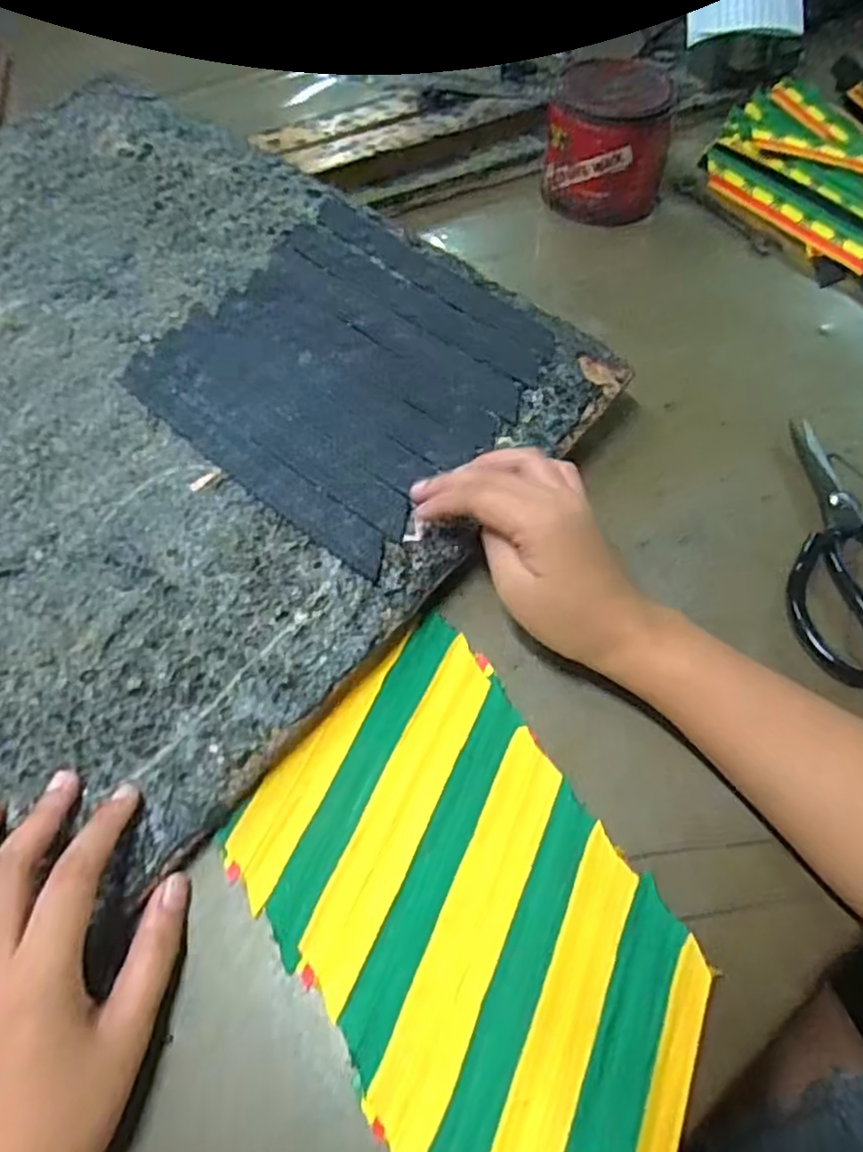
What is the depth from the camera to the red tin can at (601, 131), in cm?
59.1
